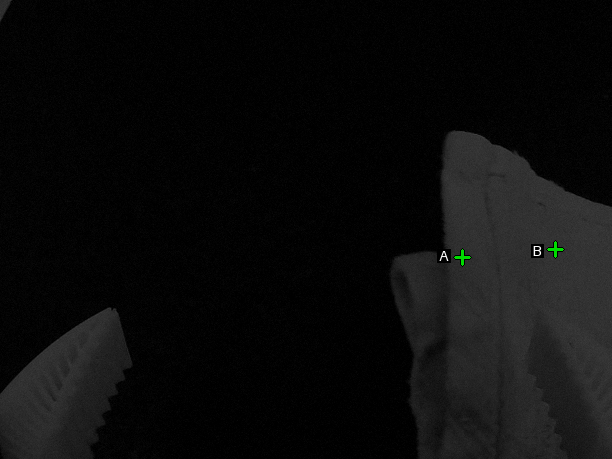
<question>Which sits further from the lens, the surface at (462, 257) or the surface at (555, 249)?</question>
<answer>surface at (555, 249)</answer>
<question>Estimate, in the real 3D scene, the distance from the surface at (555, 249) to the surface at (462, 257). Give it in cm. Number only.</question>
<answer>5.1</answer>
